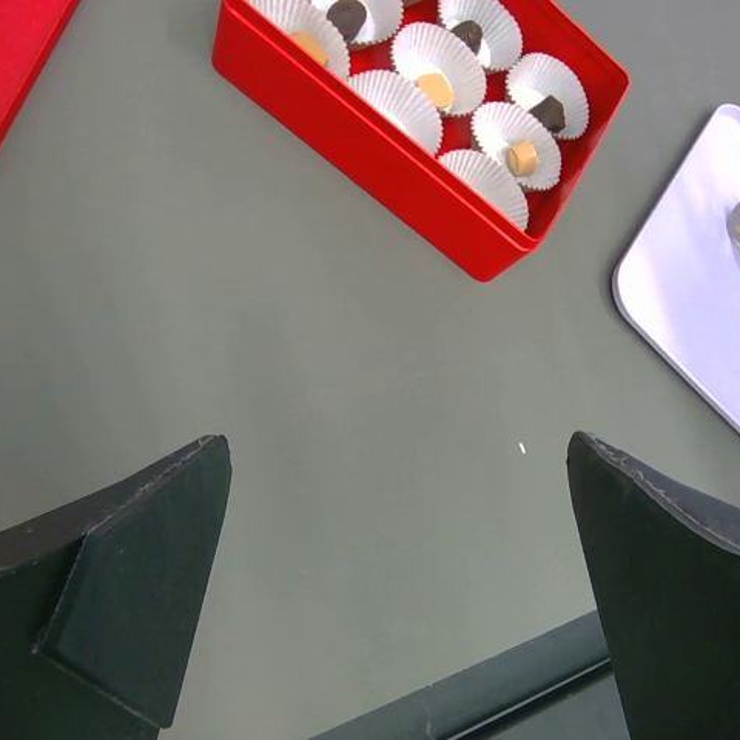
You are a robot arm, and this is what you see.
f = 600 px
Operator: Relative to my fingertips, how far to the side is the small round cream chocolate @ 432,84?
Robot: 24 mm to the right
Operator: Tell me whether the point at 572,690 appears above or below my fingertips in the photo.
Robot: Below
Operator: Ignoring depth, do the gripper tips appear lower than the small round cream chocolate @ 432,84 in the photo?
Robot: Yes
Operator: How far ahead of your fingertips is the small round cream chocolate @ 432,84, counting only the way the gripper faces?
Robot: About 369 mm
